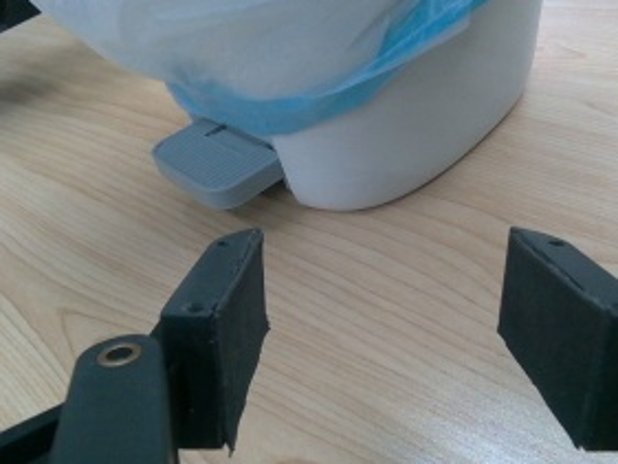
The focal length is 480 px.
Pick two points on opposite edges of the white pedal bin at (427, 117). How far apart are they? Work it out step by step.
Actual span ≈ 14.5 cm
Opposite edges: (296, 194), (535, 38)
Apparent span = √((535 - 296)² + (194 - 38)²) = 285 px
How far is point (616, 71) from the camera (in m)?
0.268
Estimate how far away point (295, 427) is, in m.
0.158
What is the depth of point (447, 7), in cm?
15.5
